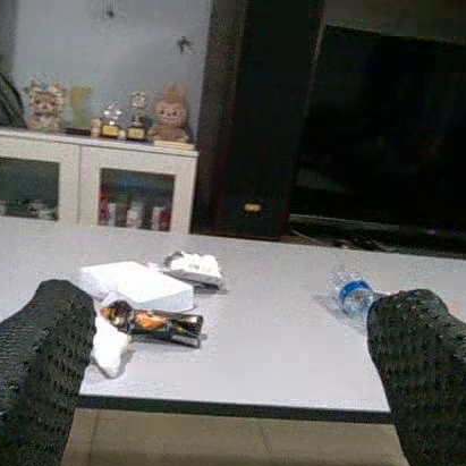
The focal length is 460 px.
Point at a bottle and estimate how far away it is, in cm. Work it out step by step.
Position in the image: (352, 291)
Edge pixels: (338, 303), (362, 279)
Apparent size = √((362 − 338)² + (303 − 279)²) = 34 px
Physical size ≈ 5.3 cm
Depth = focal length × physical size / apparent size = 460 × 5.3 / 34 = 71.7 cm
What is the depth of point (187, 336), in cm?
54.3
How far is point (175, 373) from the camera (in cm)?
48.7
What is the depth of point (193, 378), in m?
0.481
